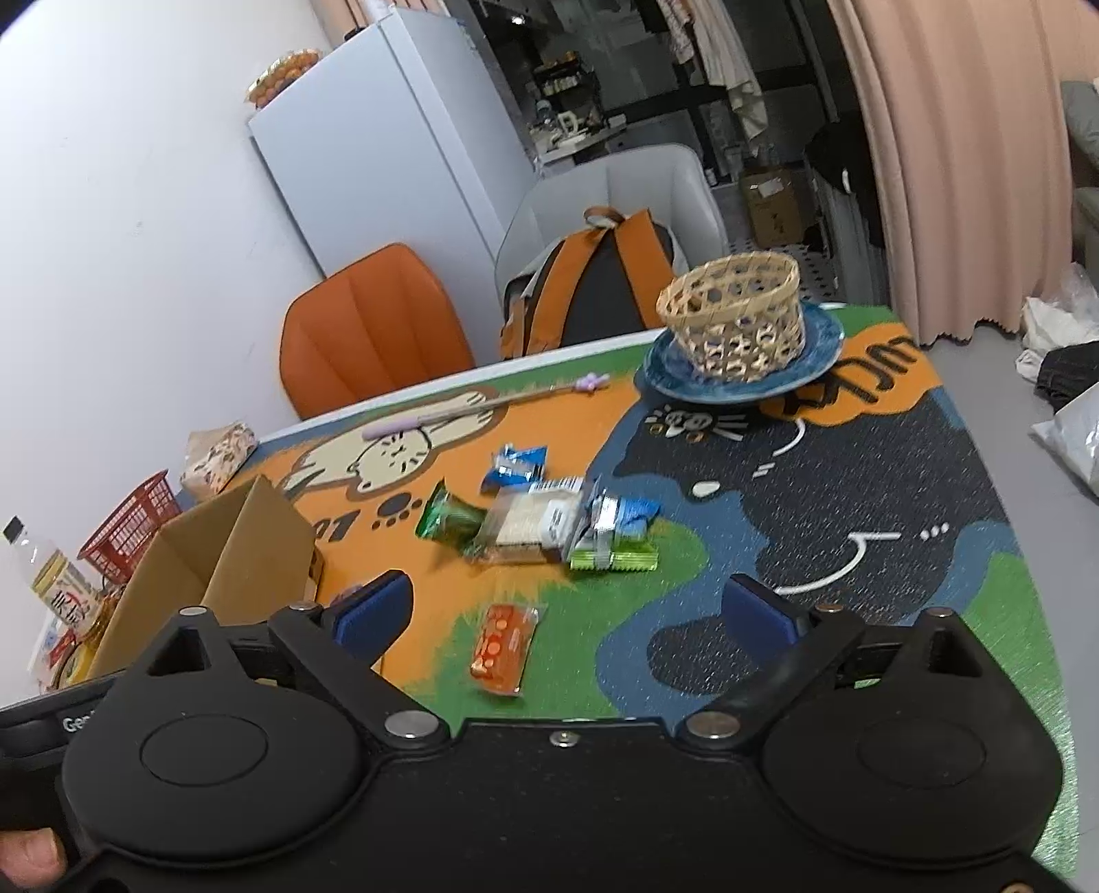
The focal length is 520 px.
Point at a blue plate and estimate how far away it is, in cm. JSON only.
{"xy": [818, 347], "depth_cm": 34.0}
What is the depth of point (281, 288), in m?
1.149
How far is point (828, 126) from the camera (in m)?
1.277
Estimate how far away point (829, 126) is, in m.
1.269
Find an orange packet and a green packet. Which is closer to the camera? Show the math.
Orange packet: at (504, 646), depth ≈ 25.4 cm
Green packet: at (450, 518), depth ≈ 33.9 cm
Depths: 25.4 < 33.9
Answer: orange packet
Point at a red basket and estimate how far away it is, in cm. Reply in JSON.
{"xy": [133, 523], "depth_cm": 58.1}
